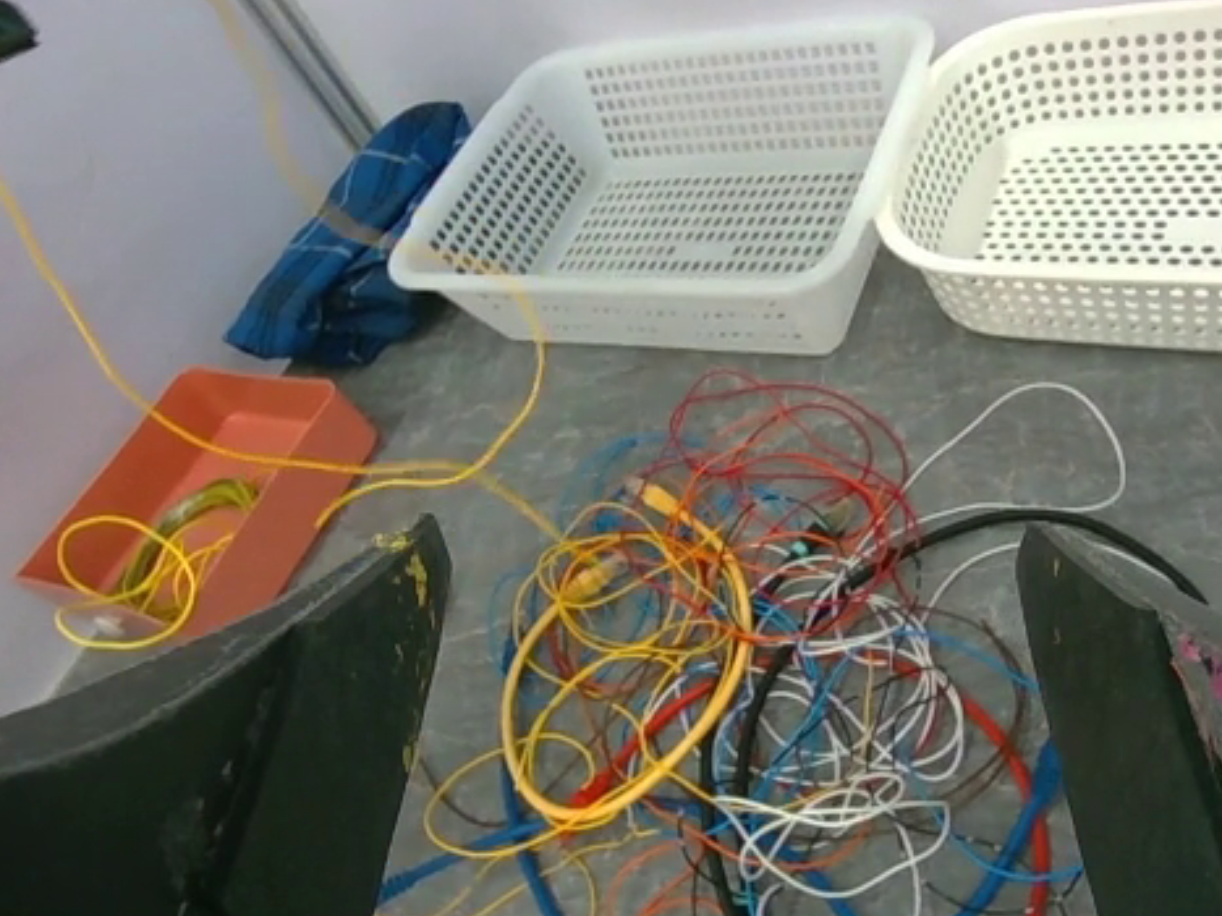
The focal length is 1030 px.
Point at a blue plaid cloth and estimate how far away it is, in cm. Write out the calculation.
Pixel: (341, 263)
Opposite edges: (298, 359), (469, 128)
Apparent size = √((469 - 298)² + (359 - 128)²) = 287 px
Physical size ≈ 23.3 cm
Depth = focal length × physical size / apparent size = 1030 × 23.3 / 287 = 83.6 cm
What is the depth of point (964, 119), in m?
0.693
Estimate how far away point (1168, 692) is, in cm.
9.9
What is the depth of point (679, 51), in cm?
77.9
